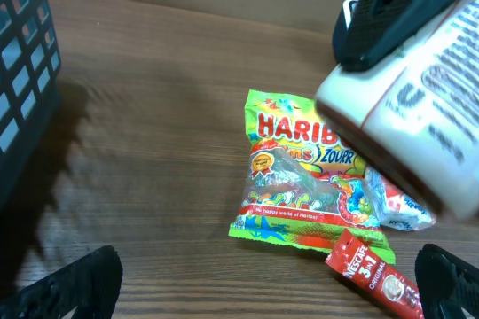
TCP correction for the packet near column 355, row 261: Right by 67 mm and down by 98 mm
